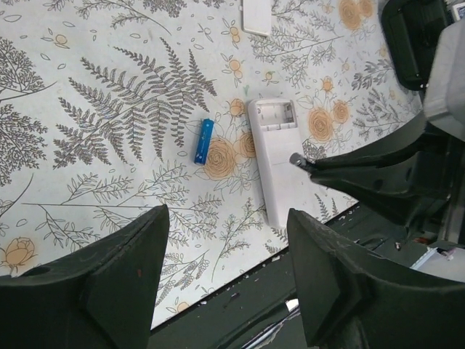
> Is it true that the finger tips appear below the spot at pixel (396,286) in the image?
No.
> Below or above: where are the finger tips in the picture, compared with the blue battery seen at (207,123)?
Below.
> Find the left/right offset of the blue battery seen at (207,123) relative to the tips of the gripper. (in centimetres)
Left: 2.2 centimetres.
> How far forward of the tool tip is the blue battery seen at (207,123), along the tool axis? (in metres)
About 0.141 metres.
